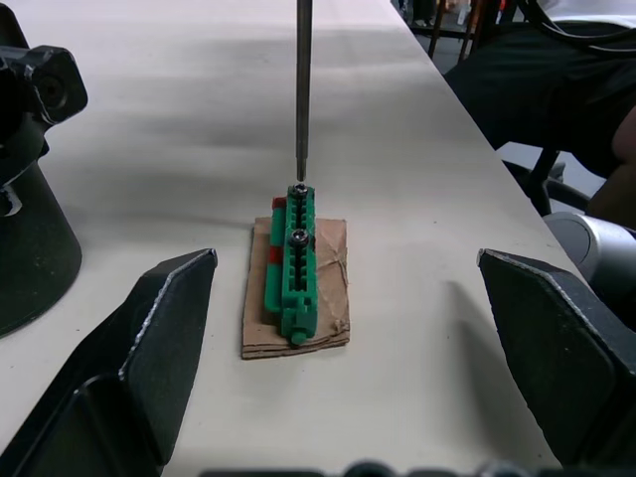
**Question:** Farther one, the green holder near 295,260 or the spot at pixel 387,197?
**Answer:** the spot at pixel 387,197

**Question:** How far does the spot at pixel 590,368 lie from the point of view of this shot?
**Answer:** 6.1 cm

**Question:** depth of the spot at pixel 337,61
**Answer:** 26.3 cm

**Question:** Tell me which of the spot at pixel 260,207 and the spot at pixel 299,228 sits nearer to the lens.
**Answer:** the spot at pixel 299,228

**Question:** How far back from the lens is the spot at pixel 400,376?
**Answer:** 9.6 cm

**Question:** Give me the depth of the spot at pixel 35,337.
**Answer:** 10.3 cm

